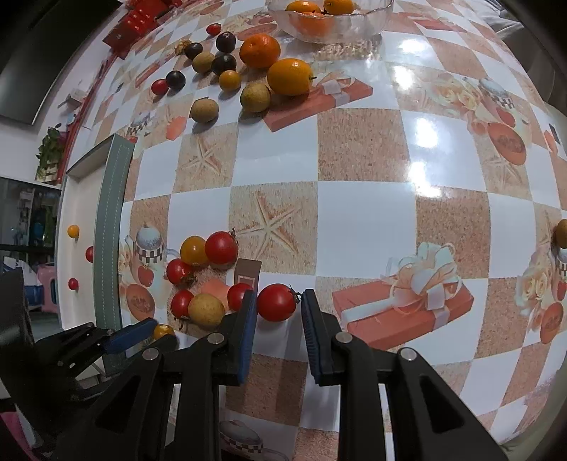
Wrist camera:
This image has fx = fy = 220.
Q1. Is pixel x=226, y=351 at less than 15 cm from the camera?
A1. Yes.

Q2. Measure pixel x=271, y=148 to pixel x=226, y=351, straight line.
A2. Approx. 14.0 cm.

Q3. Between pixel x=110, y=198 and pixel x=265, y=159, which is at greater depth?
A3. Pixel x=110, y=198.

